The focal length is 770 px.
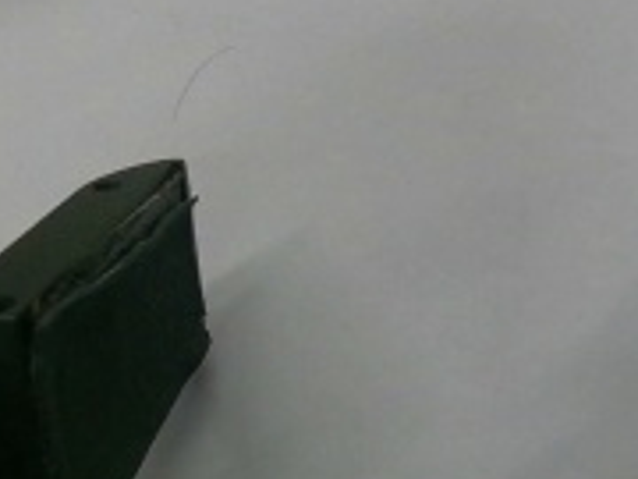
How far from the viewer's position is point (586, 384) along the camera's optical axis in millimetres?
97

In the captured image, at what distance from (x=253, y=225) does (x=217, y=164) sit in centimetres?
1.2

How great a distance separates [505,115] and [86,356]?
0.245 ft

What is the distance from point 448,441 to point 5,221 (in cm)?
7.4

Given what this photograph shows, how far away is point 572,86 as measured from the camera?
0.379ft

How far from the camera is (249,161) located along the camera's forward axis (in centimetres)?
12.1

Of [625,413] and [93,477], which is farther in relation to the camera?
[625,413]

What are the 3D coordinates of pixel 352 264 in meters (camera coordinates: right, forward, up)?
(0.005, 0.110, -0.003)

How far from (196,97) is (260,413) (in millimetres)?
53

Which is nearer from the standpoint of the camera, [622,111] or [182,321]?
[182,321]

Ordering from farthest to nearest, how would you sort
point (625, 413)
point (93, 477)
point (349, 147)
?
point (349, 147), point (625, 413), point (93, 477)

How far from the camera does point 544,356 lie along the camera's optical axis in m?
0.099

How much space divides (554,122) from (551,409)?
4.4cm

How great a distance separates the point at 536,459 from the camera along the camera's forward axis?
0.309 feet

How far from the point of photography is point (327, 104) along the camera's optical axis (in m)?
0.122

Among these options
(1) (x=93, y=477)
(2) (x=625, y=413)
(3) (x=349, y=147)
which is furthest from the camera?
(3) (x=349, y=147)

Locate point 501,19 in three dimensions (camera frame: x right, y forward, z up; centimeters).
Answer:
(3.0, 12.3, 3.7)

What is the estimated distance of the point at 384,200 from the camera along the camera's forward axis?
11.4cm

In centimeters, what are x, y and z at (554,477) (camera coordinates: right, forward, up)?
(2.9, 9.3, -3.0)

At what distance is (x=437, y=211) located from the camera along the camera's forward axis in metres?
0.111

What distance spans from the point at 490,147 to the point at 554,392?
3.8 centimetres

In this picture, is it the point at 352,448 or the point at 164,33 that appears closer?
the point at 352,448

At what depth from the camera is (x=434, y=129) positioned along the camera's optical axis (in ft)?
0.384
